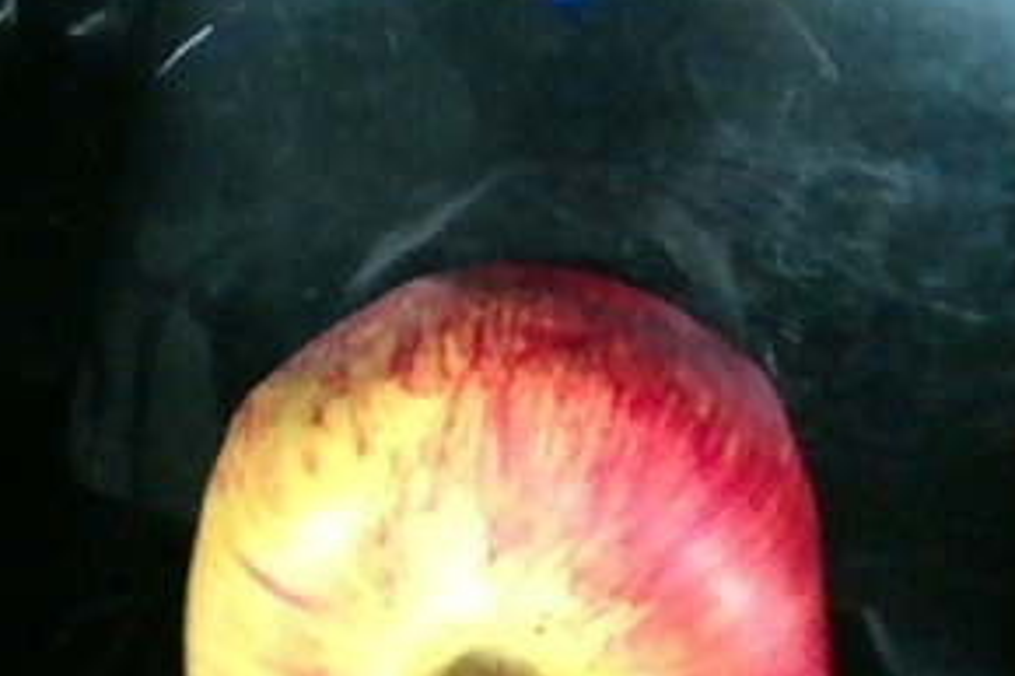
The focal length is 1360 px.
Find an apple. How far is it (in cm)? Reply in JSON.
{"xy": [509, 674], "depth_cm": 11.5}
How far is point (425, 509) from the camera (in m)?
0.115
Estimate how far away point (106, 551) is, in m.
0.189
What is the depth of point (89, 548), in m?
0.189
